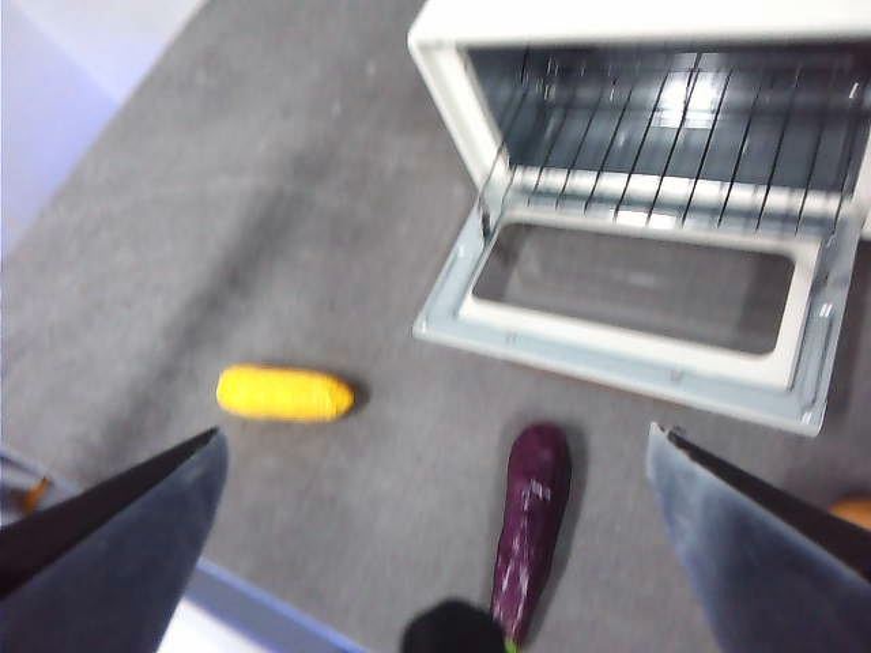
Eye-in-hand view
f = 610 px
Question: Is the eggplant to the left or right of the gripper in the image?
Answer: right

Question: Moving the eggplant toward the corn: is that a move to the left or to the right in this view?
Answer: left

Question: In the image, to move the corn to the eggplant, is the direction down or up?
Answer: down

